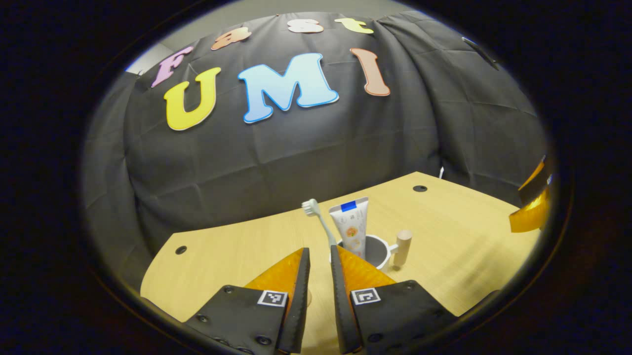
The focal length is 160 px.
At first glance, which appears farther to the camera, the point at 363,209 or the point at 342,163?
the point at 342,163

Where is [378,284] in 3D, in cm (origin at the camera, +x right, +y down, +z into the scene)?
(3.8, 7.0, 6.8)

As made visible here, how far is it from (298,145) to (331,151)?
138 mm

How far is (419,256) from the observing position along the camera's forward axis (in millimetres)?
237

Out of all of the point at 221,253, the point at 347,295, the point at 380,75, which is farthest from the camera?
the point at 380,75

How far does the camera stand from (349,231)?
0.18 m

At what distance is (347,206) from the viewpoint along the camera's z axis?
0.604 feet

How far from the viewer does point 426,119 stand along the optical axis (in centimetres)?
65.2

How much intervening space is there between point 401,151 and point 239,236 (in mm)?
821

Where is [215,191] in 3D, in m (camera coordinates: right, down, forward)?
(-0.432, 0.051, 0.590)

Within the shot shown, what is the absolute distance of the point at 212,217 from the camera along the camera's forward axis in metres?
0.61

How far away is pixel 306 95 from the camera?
570mm

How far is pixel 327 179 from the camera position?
0.68 meters

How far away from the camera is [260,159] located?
0.62m

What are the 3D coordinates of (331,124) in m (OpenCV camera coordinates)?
(0.069, -0.261, 0.606)

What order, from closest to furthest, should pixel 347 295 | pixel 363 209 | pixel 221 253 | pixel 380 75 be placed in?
pixel 347 295
pixel 363 209
pixel 221 253
pixel 380 75

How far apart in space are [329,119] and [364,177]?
0.33m

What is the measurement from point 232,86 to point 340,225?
0.73 metres

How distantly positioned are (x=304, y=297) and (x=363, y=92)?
0.78 meters

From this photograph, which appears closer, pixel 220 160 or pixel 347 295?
pixel 347 295

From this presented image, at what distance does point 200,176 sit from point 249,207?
0.28 meters

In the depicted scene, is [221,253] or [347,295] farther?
[221,253]

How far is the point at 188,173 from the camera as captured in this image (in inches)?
21.15
